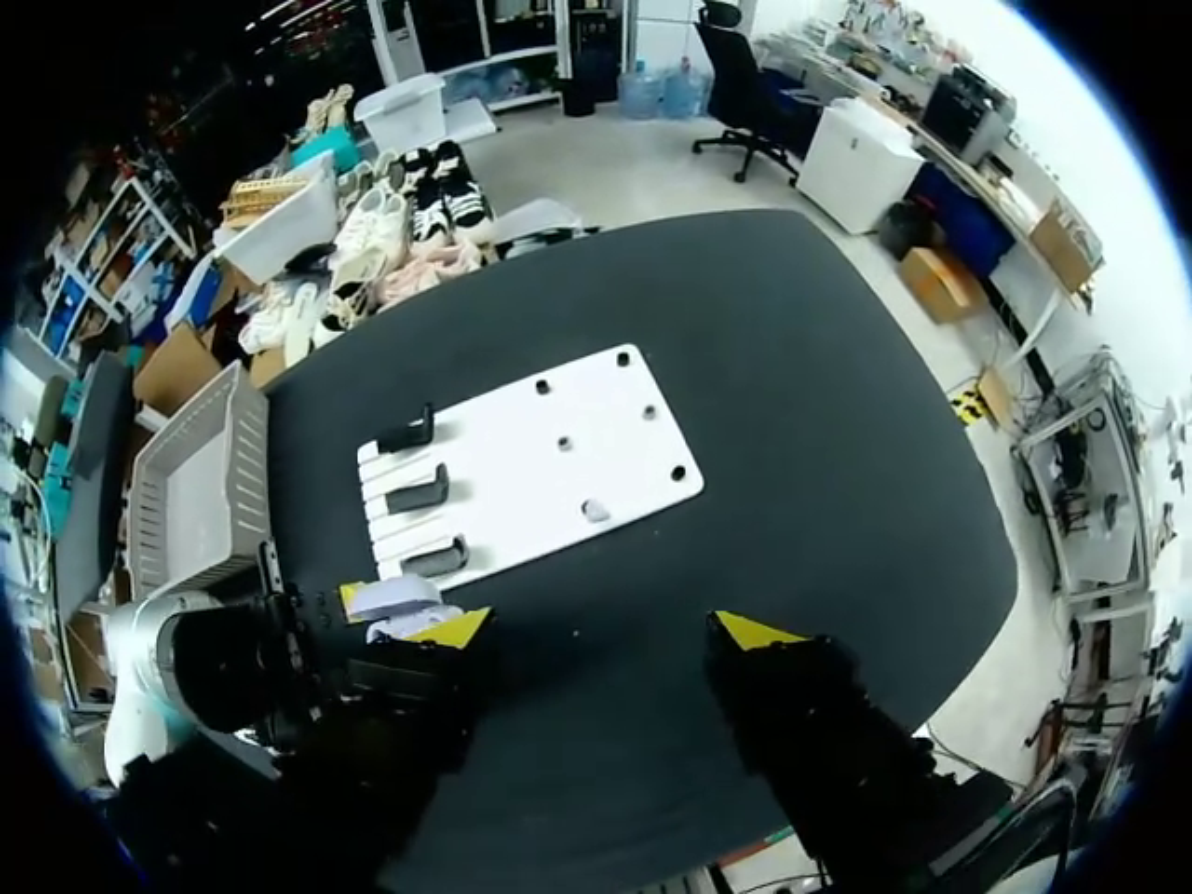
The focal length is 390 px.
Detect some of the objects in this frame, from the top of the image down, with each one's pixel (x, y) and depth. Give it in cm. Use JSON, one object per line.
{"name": "black and white sneaker", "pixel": [449, 161], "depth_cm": 80.2}
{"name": "black and white sneaker", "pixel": [406, 177], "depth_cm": 79.5}
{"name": "black and white sneaker", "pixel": [470, 213], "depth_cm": 71.4}
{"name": "black and white sneaker", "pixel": [431, 222], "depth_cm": 70.9}
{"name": "white board with holes", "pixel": [561, 457], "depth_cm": 33.7}

